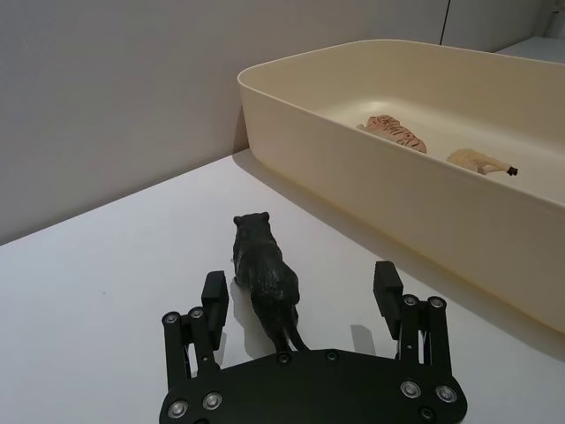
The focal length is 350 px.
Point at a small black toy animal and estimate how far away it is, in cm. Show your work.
Position in the image: (261, 271)
Opposite edges: (250, 292), (293, 273)
Apparent size = √((293 − 250)² + (292 − 273)²) = 47 px
Physical size ≈ 2.3 cm
Depth = focal length × physical size / apparent size = 350 × 2.3 / 47 = 17.1 cm
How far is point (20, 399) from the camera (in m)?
0.157
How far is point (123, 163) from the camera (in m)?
0.279
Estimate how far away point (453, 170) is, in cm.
17.9
